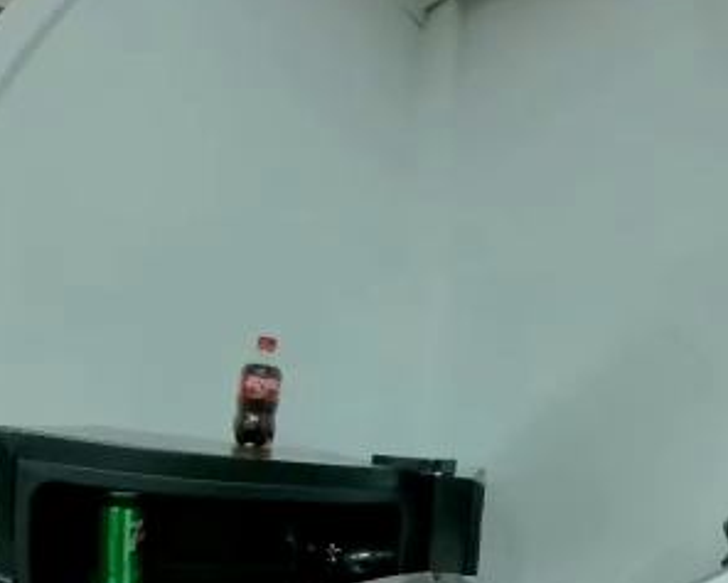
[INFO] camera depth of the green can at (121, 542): 29.4 centimeters
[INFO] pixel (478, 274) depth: 82.3 centimeters
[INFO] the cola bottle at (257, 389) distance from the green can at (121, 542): 25.5 centimeters
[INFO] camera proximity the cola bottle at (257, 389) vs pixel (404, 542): Pixel (404, 542)
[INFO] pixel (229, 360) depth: 65.3 centimeters
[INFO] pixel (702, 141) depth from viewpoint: 57.1 centimeters
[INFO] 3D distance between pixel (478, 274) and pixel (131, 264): 67.4 centimeters
